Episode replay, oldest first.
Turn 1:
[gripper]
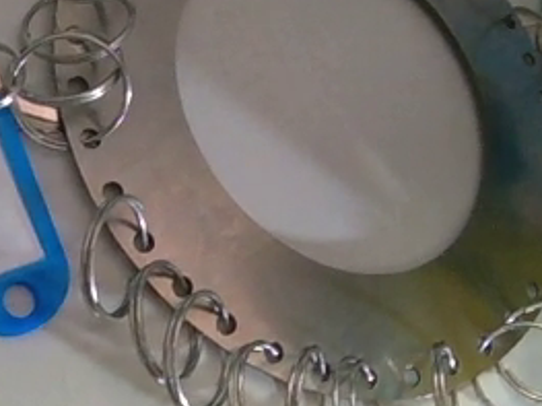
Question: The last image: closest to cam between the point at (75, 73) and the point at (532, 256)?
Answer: point at (75, 73)

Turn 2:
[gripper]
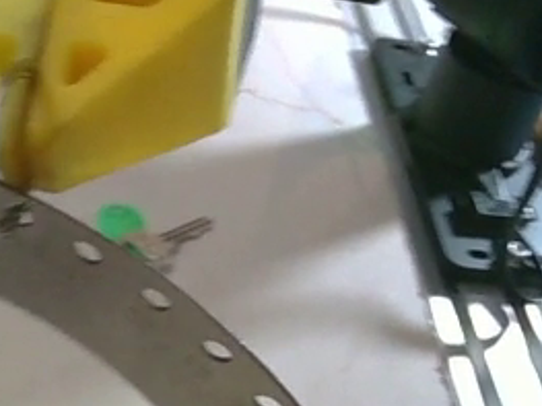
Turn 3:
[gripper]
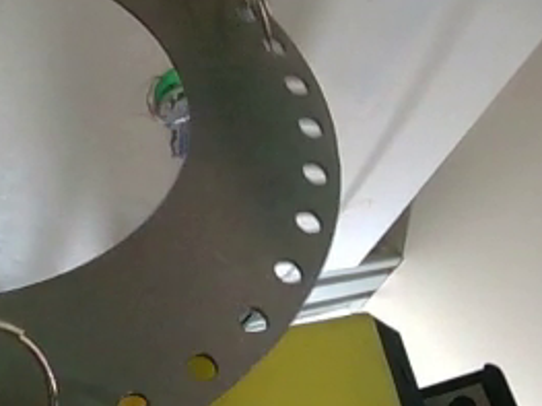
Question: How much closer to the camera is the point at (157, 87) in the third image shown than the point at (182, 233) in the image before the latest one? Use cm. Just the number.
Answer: 5.0

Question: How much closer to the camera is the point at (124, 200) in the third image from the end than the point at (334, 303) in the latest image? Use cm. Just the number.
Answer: 55.2

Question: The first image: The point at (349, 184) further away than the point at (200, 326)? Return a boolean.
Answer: true

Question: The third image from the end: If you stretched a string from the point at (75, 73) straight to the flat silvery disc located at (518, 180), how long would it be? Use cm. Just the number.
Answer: 11.6

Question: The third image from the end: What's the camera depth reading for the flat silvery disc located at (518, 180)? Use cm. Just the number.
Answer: 21.5

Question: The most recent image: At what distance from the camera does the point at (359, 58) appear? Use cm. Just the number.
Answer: 43.9

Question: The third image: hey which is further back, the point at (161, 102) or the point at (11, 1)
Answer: point at (161, 102)

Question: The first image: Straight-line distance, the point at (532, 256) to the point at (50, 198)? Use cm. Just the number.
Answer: 12.0

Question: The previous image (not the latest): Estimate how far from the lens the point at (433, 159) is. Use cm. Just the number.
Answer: 45.7

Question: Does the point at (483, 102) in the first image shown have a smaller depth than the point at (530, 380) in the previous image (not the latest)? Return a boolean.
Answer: true

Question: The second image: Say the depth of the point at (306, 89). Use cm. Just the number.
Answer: 49.7

